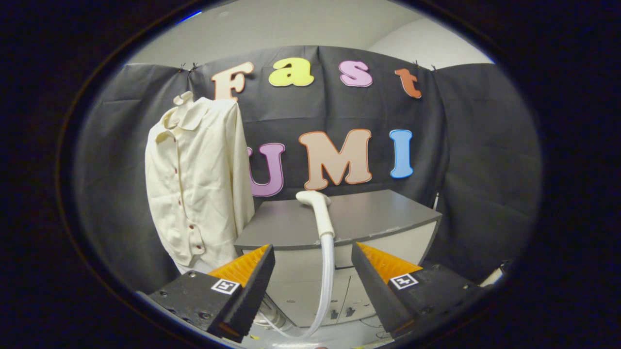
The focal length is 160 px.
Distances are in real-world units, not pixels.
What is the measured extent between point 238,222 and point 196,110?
0.386 metres

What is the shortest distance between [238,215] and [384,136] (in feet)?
2.377

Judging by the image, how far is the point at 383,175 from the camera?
29.06 inches

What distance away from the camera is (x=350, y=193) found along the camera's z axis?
75.2 cm

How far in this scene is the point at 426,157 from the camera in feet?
2.311

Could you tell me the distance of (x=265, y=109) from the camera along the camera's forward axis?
643 mm

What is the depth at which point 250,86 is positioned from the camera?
617 mm

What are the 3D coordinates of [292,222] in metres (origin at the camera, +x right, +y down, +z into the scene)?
(-0.061, 0.138, 0.408)

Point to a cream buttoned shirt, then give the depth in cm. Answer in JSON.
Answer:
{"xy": [196, 179], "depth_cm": 31.5}

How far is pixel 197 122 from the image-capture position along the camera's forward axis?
0.999ft

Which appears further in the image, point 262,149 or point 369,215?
point 262,149

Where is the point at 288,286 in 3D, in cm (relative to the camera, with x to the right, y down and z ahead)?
(-6.9, 32.4, 30.9)

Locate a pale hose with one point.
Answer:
(327, 281)

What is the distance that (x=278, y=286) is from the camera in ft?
1.015

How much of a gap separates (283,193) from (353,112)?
0.555 meters

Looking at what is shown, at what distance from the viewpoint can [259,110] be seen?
25.28 inches

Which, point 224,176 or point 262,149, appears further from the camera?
point 262,149

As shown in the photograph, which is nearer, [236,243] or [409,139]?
[236,243]

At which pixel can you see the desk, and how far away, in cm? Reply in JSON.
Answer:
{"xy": [378, 213], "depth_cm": 41.7}

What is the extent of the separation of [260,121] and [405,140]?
2.399ft
